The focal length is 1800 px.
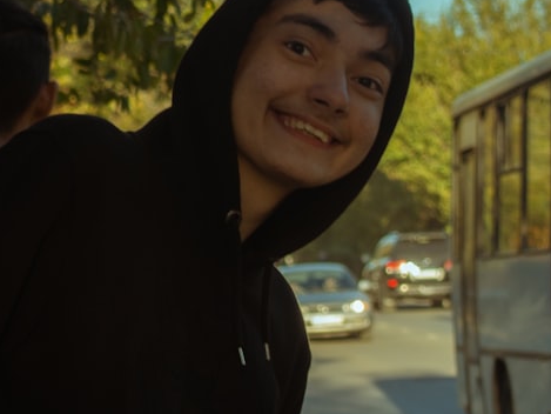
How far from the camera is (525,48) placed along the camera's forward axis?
6473 cm

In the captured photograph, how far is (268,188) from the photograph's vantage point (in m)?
2.29

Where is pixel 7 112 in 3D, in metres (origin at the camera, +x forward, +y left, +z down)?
(3.28, 0.49, -0.17)

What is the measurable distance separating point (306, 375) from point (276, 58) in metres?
0.51

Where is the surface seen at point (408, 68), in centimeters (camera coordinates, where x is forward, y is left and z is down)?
(244, -18, -19)

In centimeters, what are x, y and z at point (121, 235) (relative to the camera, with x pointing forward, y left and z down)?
(205, 18, 3)

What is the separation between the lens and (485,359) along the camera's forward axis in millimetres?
14613

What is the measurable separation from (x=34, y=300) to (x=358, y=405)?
19441mm

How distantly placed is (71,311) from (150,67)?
293 inches

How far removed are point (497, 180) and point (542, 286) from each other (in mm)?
1962

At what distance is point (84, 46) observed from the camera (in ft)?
41.4

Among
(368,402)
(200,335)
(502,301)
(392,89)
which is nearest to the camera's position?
(200,335)

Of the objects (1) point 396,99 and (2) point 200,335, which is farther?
(1) point 396,99

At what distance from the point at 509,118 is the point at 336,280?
73.4 feet

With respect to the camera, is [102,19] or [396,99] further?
[102,19]

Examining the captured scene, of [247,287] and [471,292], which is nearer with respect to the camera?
[247,287]

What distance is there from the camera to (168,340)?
6.69 ft

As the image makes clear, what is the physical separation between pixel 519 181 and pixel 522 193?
169mm

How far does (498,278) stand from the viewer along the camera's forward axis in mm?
14129

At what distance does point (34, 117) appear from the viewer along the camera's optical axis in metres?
3.32

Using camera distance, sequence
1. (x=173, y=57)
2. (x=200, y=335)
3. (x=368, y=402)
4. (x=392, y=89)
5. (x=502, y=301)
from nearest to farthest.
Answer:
(x=200, y=335) < (x=392, y=89) < (x=173, y=57) < (x=502, y=301) < (x=368, y=402)

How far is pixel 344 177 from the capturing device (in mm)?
2363

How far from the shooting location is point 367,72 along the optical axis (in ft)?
7.82
